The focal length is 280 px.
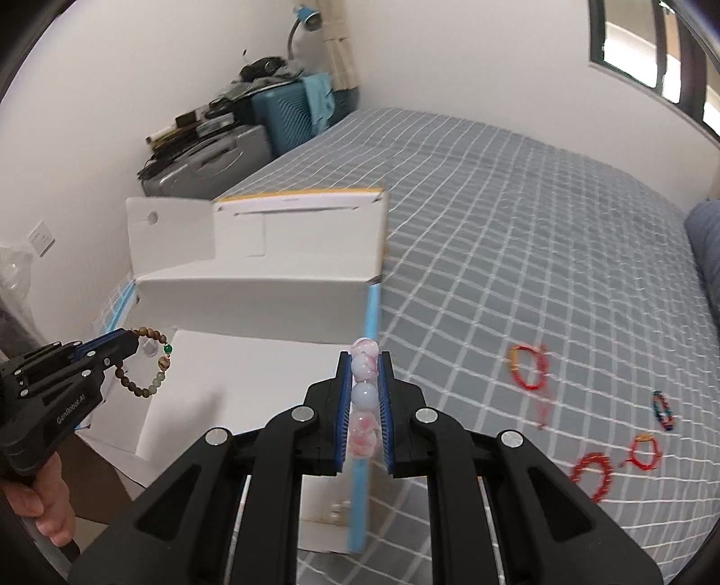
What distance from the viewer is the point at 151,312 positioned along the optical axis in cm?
31.4

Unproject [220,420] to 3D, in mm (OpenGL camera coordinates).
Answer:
(-180, -156, -278)

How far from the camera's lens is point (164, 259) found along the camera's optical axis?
1.119 feet

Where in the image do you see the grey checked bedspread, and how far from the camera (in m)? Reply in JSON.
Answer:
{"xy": [518, 225], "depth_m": 0.520}

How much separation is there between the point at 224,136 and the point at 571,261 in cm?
104.0

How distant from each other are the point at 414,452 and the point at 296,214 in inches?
18.25

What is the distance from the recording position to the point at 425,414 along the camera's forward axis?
0.074 meters

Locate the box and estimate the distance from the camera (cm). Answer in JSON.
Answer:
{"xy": [252, 288], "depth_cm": 27.6}

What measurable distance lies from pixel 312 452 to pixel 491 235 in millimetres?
530

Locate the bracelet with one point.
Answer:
(155, 360)

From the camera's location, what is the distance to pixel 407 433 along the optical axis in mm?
71

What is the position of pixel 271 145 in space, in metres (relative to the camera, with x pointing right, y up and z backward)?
(-0.350, 0.537, -0.862)

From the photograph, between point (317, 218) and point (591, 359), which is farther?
point (317, 218)

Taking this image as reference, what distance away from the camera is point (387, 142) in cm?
84.2

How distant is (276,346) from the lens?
1.139 feet

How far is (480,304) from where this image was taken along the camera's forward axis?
1.255 ft

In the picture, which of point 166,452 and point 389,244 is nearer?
point 166,452

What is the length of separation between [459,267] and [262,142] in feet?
2.616

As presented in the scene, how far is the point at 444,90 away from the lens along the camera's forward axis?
84.8 cm

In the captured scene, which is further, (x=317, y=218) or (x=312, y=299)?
(x=317, y=218)
